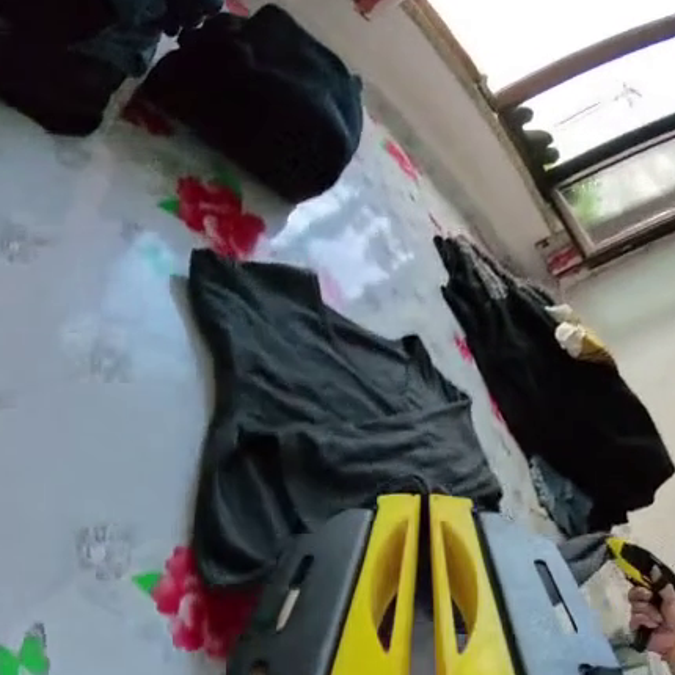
Is it more than 200 centimeters from the camera to the surface at column 484, row 289? True or false? Answer: false
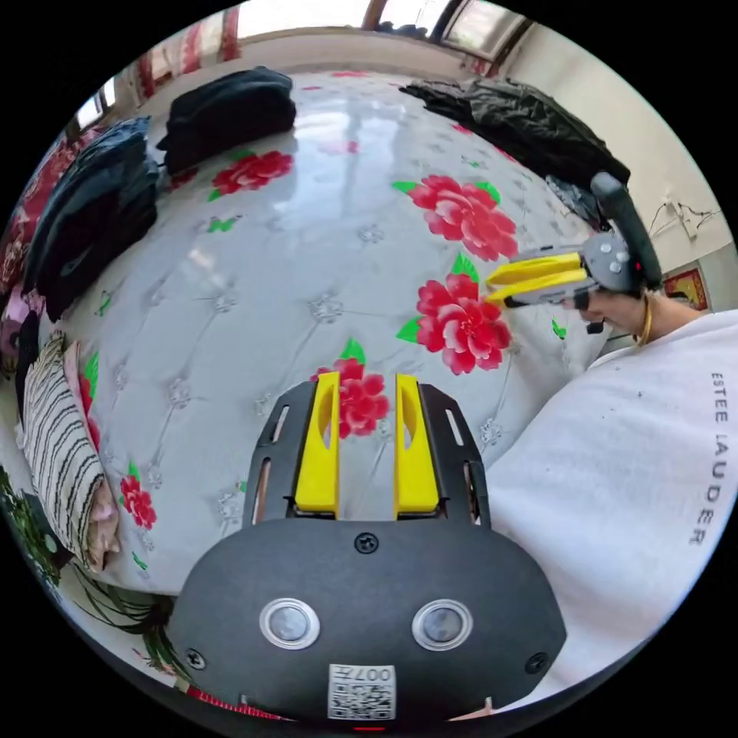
Is it more than 15 centimeters from the camera to the surface at column 290, row 432? True or false? Answer: false
